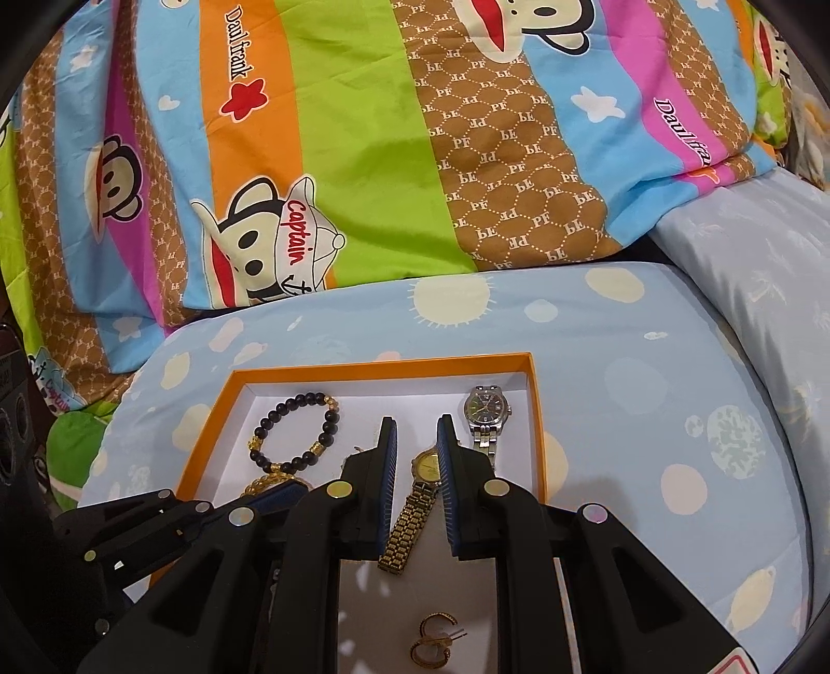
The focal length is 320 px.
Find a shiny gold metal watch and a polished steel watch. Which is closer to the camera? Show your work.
Shiny gold metal watch: pixel (415, 506), depth: about 14.7 cm
Polished steel watch: pixel (485, 415), depth: about 16.9 cm
Comparison: 14.7 < 16.9
Answer: shiny gold metal watch
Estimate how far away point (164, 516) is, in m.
0.088
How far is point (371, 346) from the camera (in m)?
0.237
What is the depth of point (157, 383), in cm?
28.6
